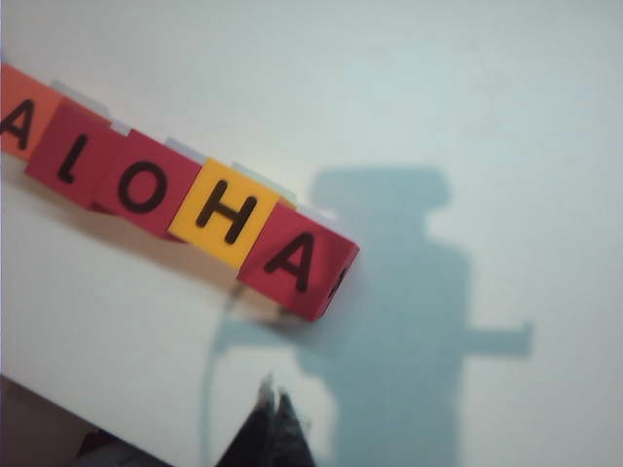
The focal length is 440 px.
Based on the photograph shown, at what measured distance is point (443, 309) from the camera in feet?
0.92

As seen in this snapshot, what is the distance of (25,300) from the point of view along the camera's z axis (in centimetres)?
32.1

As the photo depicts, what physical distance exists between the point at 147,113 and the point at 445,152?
20.9 centimetres

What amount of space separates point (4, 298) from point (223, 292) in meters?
0.17

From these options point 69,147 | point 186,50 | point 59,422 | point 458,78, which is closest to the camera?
point 69,147

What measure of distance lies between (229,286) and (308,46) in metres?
0.17

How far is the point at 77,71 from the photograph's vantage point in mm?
328

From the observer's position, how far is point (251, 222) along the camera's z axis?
0.25 meters

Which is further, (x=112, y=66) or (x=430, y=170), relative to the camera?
(x=112, y=66)

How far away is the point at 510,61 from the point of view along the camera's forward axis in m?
0.28

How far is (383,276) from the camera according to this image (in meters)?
0.29

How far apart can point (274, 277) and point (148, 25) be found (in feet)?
0.70

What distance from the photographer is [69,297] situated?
31.7cm

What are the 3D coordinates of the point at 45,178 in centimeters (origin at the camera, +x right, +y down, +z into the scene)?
(-16.4, -3.2, 26.9)

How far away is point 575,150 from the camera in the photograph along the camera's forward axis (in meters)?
0.28

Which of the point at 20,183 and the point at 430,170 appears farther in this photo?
the point at 20,183

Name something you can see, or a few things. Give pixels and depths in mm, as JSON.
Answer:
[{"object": "orange letter block", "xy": [15, 110], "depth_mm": 274}]

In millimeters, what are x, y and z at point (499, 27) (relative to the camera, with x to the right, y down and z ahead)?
(118, -132, 287)
